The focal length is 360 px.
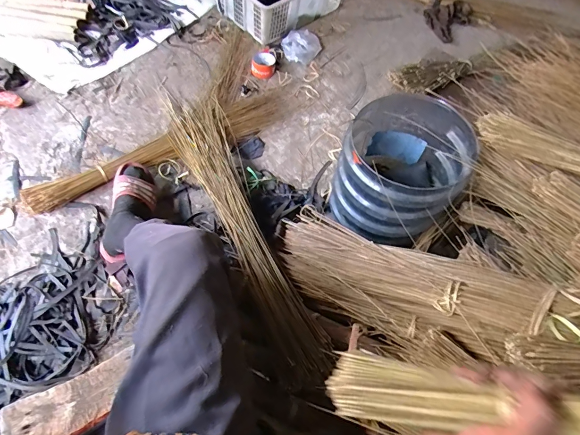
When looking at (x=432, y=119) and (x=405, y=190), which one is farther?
(x=432, y=119)

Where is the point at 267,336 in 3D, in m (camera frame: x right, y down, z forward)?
(-0.044, 0.220, 0.672)

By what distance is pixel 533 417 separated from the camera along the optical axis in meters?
0.289

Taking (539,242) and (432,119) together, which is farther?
(432,119)

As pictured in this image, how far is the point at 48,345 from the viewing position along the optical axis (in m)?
0.732

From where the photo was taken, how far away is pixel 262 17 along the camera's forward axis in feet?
4.116

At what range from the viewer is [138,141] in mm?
1051

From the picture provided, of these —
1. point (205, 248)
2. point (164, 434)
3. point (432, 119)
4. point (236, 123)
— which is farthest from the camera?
point (236, 123)

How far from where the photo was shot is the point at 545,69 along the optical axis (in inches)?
27.62

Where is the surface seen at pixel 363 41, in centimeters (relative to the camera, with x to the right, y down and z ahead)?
(27.1, -66.0, 139.7)

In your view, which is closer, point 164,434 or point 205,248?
point 164,434

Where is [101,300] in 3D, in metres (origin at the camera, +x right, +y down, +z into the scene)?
(-0.431, 0.189, 0.797)

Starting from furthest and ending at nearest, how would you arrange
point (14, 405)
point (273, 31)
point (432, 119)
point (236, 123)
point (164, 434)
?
point (273, 31), point (236, 123), point (432, 119), point (14, 405), point (164, 434)

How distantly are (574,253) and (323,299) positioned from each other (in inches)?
16.28

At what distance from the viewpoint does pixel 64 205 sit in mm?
885

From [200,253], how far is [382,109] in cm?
54.4

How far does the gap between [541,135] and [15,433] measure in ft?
3.644

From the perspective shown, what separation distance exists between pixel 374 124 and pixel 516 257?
39.4 centimetres

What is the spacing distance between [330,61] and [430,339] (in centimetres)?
102.2

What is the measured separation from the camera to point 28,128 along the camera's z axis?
3.209 feet

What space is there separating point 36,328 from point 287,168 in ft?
2.420

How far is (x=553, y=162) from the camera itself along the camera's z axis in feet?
2.294

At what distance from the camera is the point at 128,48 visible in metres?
1.227
